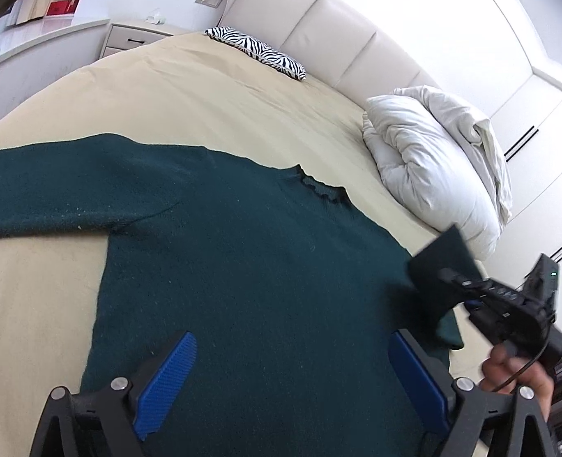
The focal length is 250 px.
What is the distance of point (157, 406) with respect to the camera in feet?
0.215

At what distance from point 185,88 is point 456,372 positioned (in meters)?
0.751

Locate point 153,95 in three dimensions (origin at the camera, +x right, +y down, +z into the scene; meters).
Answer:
(-0.218, -0.233, 0.349)

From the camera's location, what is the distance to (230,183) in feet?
0.957

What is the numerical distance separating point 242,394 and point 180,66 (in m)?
0.672

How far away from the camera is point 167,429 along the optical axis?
0.108 m

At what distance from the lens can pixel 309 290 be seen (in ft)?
0.826

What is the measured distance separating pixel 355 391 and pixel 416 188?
22.17 inches

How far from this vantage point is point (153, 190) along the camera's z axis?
0.220 meters

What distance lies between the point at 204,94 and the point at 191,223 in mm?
354

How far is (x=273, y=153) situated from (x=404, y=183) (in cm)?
41.5

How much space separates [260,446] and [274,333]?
9.5cm

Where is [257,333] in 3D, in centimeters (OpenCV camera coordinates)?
(-2.0, 8.4, 19.0)

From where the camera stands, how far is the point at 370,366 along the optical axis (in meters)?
0.226

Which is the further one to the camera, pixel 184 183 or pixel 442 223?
pixel 442 223

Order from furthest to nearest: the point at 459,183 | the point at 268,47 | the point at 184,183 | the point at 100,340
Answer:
the point at 268,47 > the point at 459,183 > the point at 184,183 > the point at 100,340

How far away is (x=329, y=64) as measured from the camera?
139.4 centimetres

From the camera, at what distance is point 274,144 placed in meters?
0.443

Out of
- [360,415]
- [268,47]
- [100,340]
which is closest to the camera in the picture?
[100,340]

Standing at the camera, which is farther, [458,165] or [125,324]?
[458,165]

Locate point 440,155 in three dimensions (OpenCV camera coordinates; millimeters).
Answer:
(421, -209, 563)

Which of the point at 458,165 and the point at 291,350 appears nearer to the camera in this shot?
the point at 291,350

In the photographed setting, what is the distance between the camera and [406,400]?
218 mm
